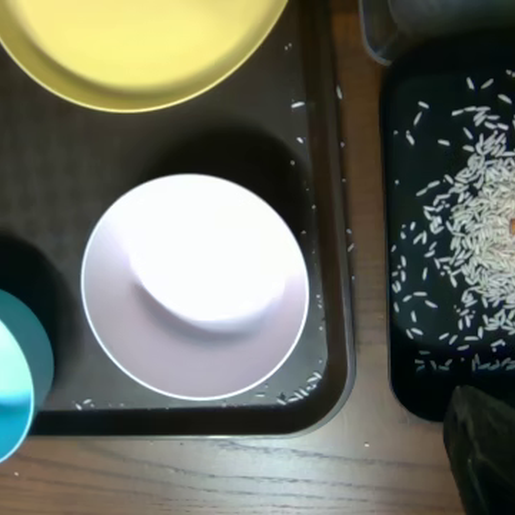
How far in the gripper's pointing direction does the black tray at (32, 158) lie beyond the fingertips? I need it in cm.
21.8 cm.
Would lining up on the black tray at (32, 158) mean heading right?
no
how should u move the fingers to reach the yellow plate at (126, 56) (side, height, depth)
I need it in cm.
I'd say 5.0 cm to the left, 6.5 cm up and 21.8 cm forward.
